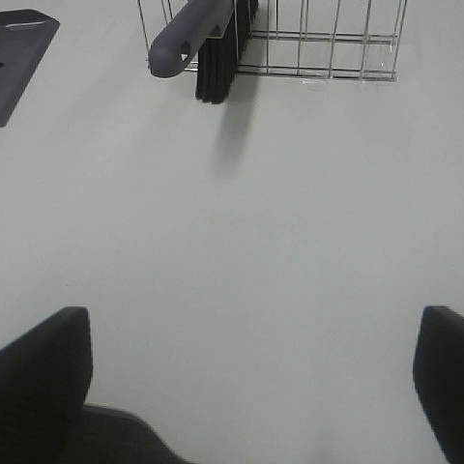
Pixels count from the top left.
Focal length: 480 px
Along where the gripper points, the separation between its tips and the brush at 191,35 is 13.1 inches.
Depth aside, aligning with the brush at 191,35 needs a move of 1.7 inches to the left and 2.7 inches up.
